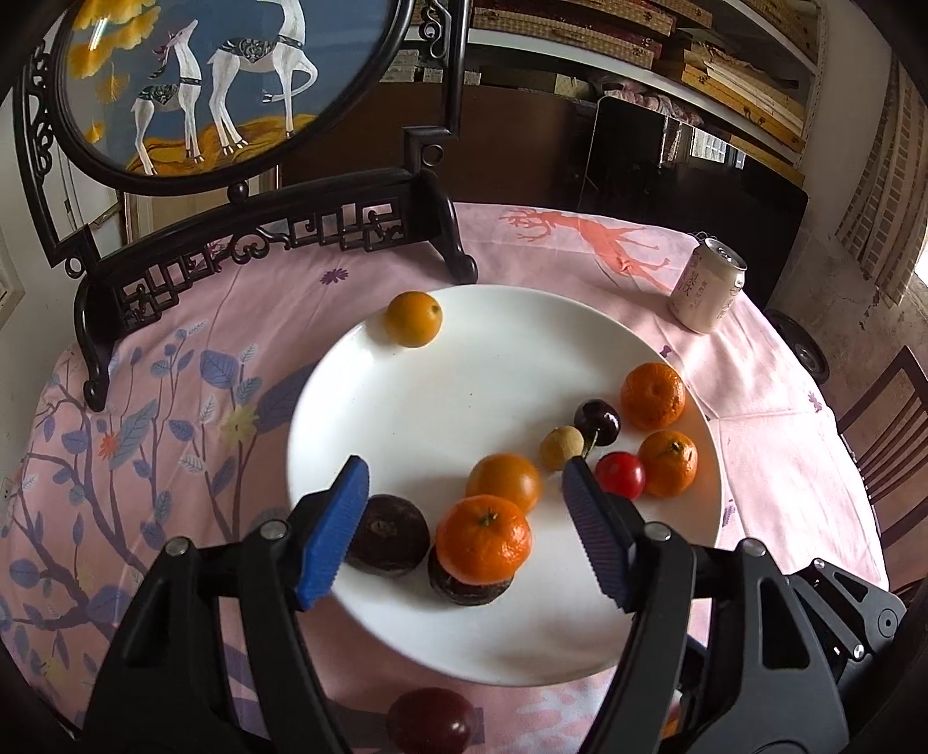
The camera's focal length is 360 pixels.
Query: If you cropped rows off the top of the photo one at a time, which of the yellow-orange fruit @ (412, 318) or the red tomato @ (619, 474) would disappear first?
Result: the yellow-orange fruit
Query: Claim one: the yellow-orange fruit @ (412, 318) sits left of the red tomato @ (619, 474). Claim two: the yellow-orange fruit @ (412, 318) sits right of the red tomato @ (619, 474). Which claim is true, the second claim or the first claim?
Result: the first claim
